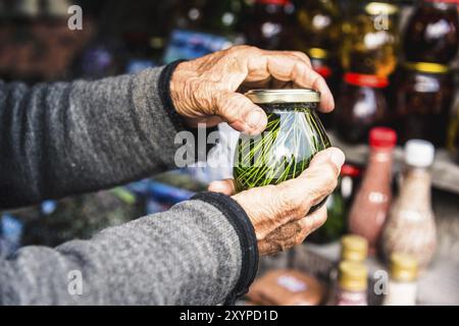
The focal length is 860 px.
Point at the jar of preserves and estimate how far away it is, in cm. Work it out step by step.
Pixel: (281, 139)
Edge pixels: (240, 191), (312, 90)
Apparent size = √((312 - 240)² + (191 - 90)²) = 124 px
Real size ≈ 12.1 cm
Depth = focal length × real size / apparent size = 860 × 12.1 / 124 = 83.9 cm
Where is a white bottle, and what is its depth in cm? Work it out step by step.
Pixel: (402, 281)
Edge pixels: (399, 305), (405, 254)
Apparent size = √((405 - 399)² + (305 - 254)²) = 51 px
Real size ≈ 6.3 cm
Depth = focal length × real size / apparent size = 860 × 6.3 / 51 = 106.2 cm
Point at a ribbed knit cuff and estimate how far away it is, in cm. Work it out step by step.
Pixel: (244, 239)
Edge pixels: (223, 195), (247, 291)
Apparent size = √((247 - 223)² + (291 - 195)²) = 99 px
Real size ≈ 9.4 cm
Depth = focal length × real size / apparent size = 860 × 9.4 / 99 = 81.7 cm
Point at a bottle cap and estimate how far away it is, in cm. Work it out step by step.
Pixel: (284, 96)
Edge pixels: (245, 95), (319, 96)
Apparent size = √((319 - 245)² + (96 - 95)²) = 74 px
Real size ≈ 7.1 cm
Depth = focal length × real size / apparent size = 860 × 7.1 / 74 = 82.5 cm
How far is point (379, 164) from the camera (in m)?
1.212
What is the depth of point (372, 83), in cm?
123.8
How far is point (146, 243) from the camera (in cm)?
78.7
